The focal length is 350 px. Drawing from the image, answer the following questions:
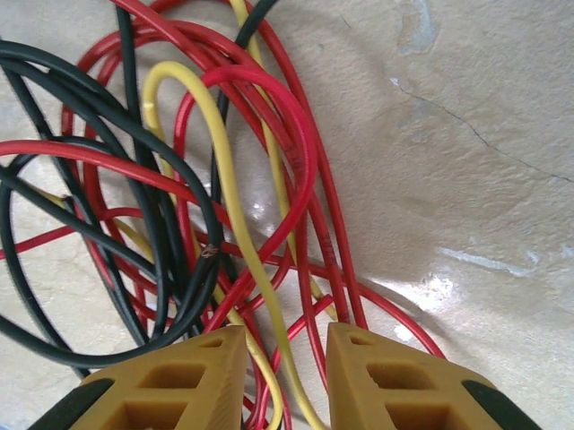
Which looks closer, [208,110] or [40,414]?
[208,110]

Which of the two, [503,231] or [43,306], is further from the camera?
[43,306]

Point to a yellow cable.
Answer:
[235,224]

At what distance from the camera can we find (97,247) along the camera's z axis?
0.107m

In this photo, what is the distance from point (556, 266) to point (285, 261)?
0.074m

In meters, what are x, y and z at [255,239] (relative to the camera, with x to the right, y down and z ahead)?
(-0.010, 0.009, 0.116)

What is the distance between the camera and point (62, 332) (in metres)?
0.165

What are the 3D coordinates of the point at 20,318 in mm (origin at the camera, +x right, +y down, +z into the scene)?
(-129, 52, 171)

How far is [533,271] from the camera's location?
0.313 feet

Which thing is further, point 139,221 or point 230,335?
point 139,221

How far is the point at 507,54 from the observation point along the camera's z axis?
0.079 meters

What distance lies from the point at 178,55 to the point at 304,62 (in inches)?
1.45

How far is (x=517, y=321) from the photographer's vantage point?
0.102 m

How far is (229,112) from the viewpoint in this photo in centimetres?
10.3

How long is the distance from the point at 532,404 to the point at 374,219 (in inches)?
3.10

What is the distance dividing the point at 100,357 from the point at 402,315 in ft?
0.284

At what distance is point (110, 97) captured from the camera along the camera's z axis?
0.085m

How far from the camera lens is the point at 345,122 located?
9.4cm
